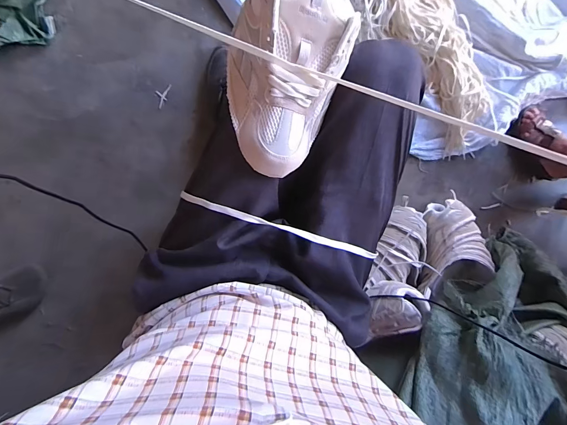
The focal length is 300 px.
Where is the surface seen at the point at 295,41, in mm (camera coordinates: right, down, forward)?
(13, -175, 310)

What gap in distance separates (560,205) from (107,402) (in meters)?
1.270

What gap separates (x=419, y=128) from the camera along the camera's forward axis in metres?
0.870

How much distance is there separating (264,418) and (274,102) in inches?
11.32

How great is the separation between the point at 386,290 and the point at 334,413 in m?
0.514

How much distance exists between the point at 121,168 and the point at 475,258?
3.076ft

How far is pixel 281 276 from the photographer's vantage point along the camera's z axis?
390mm

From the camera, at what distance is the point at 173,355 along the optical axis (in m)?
0.256

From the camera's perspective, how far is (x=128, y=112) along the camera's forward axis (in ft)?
2.572

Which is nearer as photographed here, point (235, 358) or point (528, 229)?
point (235, 358)

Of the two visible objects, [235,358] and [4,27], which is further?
[4,27]

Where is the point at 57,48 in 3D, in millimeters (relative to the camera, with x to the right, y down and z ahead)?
(-554, -401, 747)

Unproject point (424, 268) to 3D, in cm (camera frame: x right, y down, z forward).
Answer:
(39.7, 15.9, 86.1)

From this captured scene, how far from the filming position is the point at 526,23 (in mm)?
876

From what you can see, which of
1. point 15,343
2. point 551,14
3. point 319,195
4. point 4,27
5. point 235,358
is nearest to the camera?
point 235,358

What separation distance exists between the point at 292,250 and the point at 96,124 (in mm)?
678

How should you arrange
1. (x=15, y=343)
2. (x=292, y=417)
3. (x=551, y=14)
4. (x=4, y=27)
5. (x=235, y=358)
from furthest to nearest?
(x=551, y=14)
(x=15, y=343)
(x=4, y=27)
(x=235, y=358)
(x=292, y=417)

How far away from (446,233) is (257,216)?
2.049 ft

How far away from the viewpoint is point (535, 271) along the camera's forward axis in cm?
77.1

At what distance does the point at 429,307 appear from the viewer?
0.713m

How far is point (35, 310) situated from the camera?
79.1cm

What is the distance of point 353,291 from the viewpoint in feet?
1.353

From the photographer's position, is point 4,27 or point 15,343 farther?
point 15,343
